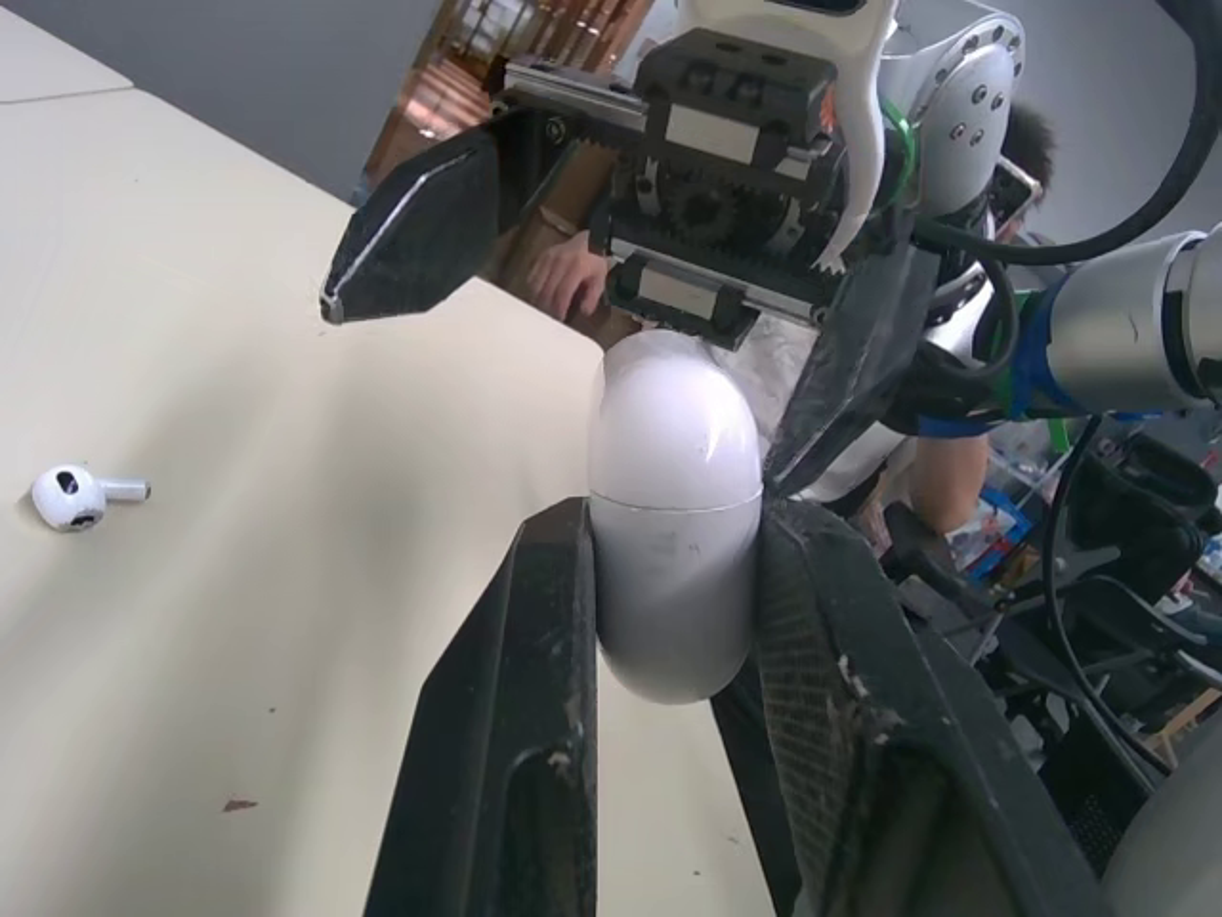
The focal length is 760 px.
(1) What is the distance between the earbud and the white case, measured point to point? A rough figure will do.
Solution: 8 inches
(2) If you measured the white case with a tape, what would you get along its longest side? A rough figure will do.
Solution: 2 inches
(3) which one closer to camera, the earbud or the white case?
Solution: the white case
